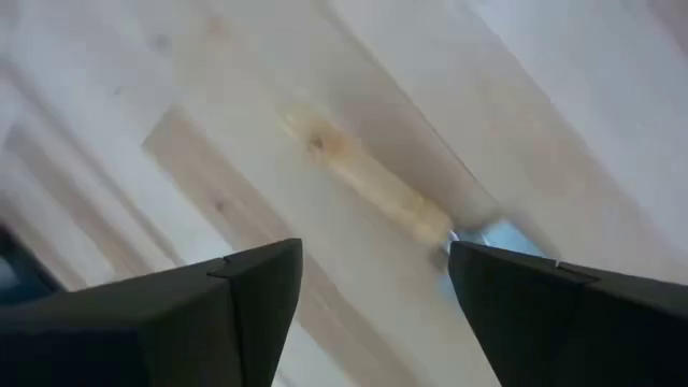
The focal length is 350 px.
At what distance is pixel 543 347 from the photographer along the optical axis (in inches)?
2.69

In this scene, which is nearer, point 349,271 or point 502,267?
point 502,267

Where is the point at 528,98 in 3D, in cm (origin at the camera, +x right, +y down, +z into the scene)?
(7.9, -4.1, 14.8)

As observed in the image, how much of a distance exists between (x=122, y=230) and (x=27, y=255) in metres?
0.100

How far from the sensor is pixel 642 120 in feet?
0.461

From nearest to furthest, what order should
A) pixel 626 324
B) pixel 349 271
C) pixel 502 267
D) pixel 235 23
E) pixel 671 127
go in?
pixel 626 324 → pixel 502 267 → pixel 671 127 → pixel 235 23 → pixel 349 271

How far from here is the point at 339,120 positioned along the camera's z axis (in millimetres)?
172

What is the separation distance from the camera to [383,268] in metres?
0.190

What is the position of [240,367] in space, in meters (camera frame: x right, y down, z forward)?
(-0.020, 0.034, 0.068)

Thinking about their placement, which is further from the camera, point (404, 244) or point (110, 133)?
point (110, 133)

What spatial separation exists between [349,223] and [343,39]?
91 mm

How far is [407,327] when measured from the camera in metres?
0.197

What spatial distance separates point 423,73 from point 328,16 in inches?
1.99

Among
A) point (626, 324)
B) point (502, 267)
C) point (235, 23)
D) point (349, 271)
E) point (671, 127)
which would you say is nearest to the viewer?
point (626, 324)

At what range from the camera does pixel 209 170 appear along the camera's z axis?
200mm

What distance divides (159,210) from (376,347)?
15.8cm

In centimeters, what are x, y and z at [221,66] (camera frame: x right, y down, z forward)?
(-6.3, -6.6, 17.9)

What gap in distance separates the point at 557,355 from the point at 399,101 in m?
0.123

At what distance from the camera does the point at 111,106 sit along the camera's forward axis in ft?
0.670

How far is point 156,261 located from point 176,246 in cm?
2.3

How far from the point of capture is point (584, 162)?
15.0 cm

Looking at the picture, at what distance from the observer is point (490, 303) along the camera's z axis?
0.085 meters
